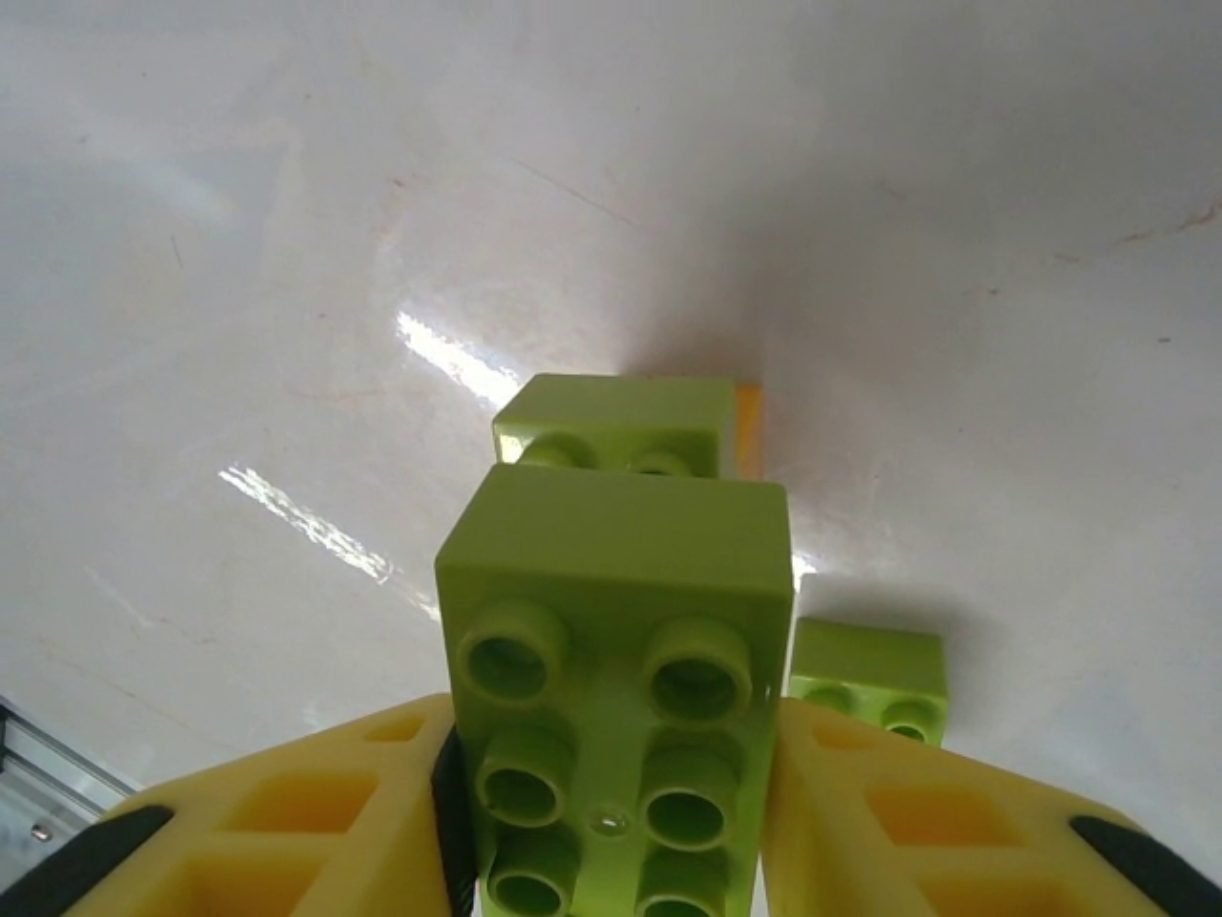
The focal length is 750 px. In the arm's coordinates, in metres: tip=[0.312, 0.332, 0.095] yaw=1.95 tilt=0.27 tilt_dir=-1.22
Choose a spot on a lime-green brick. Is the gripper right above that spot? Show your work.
Lime-green brick: pixel (615, 650)
Where the gripper would land: (618, 727)
Error right in the picture ≈ 0.003 m
Error up in the picture ≈ 0.025 m
Picture right, in the arm's axes = (cos(yaw), sin(yaw)) = (cos(1.95), sin(1.95)) = (-0.370, 0.929)
Picture up, in the arm's axes = (-sin(yaw), cos(yaw)) = (-0.929, -0.370)
Move = error right · picture right + error up · picture up = 0.003 · (-0.370, 0.929) + 0.025 · (-0.929, -0.370) = (-0.024, -0.006) m
Target = tip + move = (0.312, 0.332) + (-0.024, -0.006) = (0.288, 0.326) m
Length of the move = √((-0.024)² + (-0.006)²) = 0.025 m
Lined up (within 0.02 m)? 0.025 ≥ 0.02, so no
